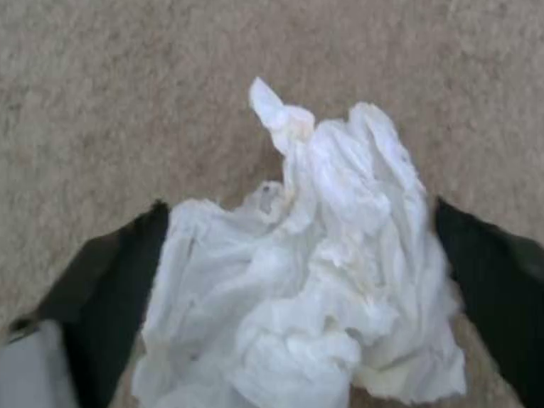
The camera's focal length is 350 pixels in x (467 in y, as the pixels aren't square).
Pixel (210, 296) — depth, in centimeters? 12.4
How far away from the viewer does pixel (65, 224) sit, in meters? 0.151
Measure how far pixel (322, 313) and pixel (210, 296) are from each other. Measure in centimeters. 4.2
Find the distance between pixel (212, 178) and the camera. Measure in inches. 5.9
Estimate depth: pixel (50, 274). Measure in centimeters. 14.4
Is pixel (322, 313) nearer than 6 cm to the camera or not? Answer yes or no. no
